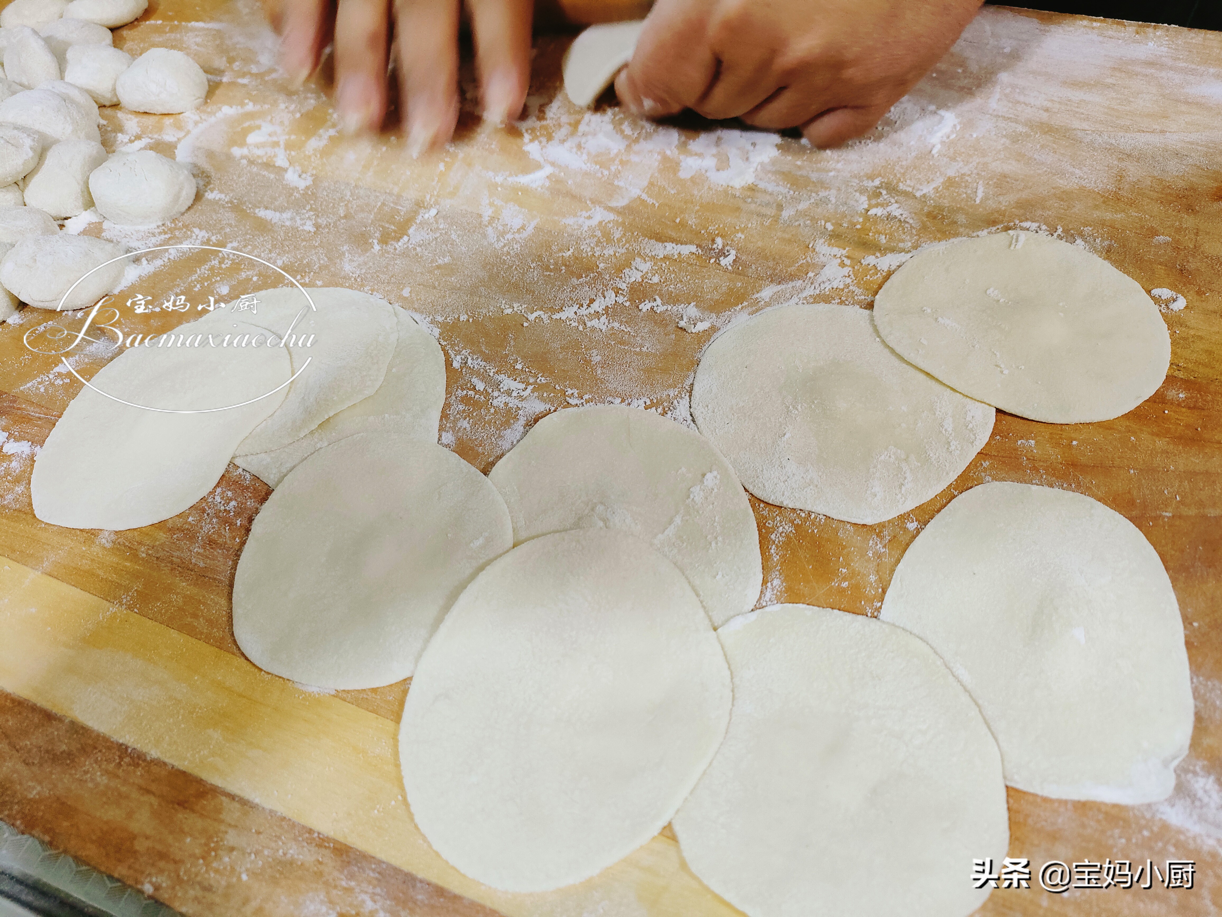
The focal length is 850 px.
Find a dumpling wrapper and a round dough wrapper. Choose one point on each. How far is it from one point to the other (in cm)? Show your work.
Dumpling wrapper: at (154, 443), depth ≈ 24.7 cm
Round dough wrapper: at (561, 710), depth ≈ 20.5 cm
Gap across the image ≈ 13.6 cm
Depth gap = 24.7 - 20.5 = 4.2 cm
Straight-line distance = √(gap across the image² + depth gap²) = √(13.6² + 4.2²) = 14.2 cm
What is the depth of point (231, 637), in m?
0.22
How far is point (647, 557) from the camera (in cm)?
22.0
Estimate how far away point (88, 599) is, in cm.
22.8
